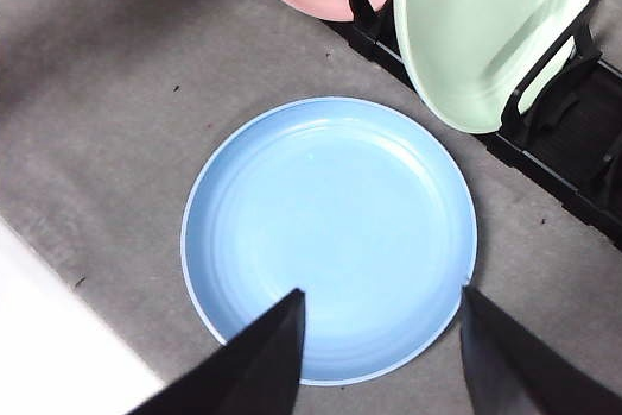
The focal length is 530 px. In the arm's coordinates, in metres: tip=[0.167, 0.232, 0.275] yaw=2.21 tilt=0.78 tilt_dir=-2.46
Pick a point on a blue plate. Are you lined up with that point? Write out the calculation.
Blue plate: at (330, 199)
Going straight down, the gripper lands at: (393, 372)
Offset right in the image ≈ -0.046 m
Offset up in the image ≈ 0.119 m
Image right, in the arm's axes = (cos(yaw), sin(yaw)) = (cos(2.21), sin(2.21)) = (-0.597, 0.803)
Image up, in the arm's axes = (-sin(yaw), cos(yaw)) = (-0.803, -0.597)
Move = offset right × image right + offset up × image up = -0.046 × (-0.597, 0.803) + 0.119 × (-0.803, -0.597) = (-0.068, -0.108) m
Target = tip + move = (0.167, 0.232) + (-0.068, -0.108) = (0.099, 0.124) m
Length of the move = √((-0.068)² + (-0.108)²) = 0.128 m
Lined up (within 0.02 m)? 0.128 ≥ 0.02, so no
